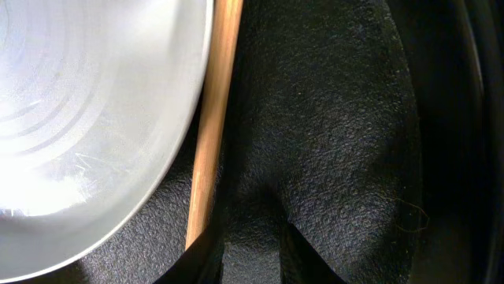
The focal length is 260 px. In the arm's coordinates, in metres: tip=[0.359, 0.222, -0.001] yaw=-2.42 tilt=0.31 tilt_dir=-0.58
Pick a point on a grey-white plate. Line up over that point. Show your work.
Grey-white plate: at (104, 57)
Spot straight below the gripper: (250, 229)
Error right in the picture ~ -0.054 m
Error up in the picture ~ 0.065 m
Picture right, in the arm's axes = (cos(yaw), sin(yaw)) = (cos(-2.42), sin(-2.42)) = (-0.751, -0.661)
Picture up, in the arm's axes = (-sin(yaw), cos(yaw)) = (0.661, -0.751)
Move = error right * picture right + error up * picture up = -0.054 * (-0.751, -0.661) + 0.065 * (0.661, -0.751) = (0.084, -0.013) m
New position = tip + move = (0.359, 0.222) + (0.084, -0.013) = (0.443, 0.209) m
Distance to move = sqrt(0.084**2 + (-0.013)**2) = 0.085 m
Already lined up (within 0.02 m)? 0.085 >= 0.02, so no
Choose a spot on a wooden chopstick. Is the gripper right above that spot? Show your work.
Wooden chopstick: at (226, 12)
Spot straight below the gripper: (250, 229)
Error right in the picture ~ -0.007 m
Error up in the picture ~ 0.075 m
Picture right, in the arm's axes = (cos(yaw), sin(yaw)) = (cos(-2.42), sin(-2.42)) = (-0.751, -0.661)
Picture up, in the arm's axes = (-sin(yaw), cos(yaw)) = (0.661, -0.751)
Move = error right * picture right + error up * picture up = -0.007 * (-0.751, -0.661) + 0.075 * (0.661, -0.751) = (0.055, -0.052) m
New position = tip + move = (0.359, 0.222) + (0.055, -0.052) = (0.414, 0.170) m
Distance to move = sqrt(0.055**2 + (-0.052)**2) = 0.076 m
Lined up (within 0.02 m)? 0.076 >= 0.02, so no
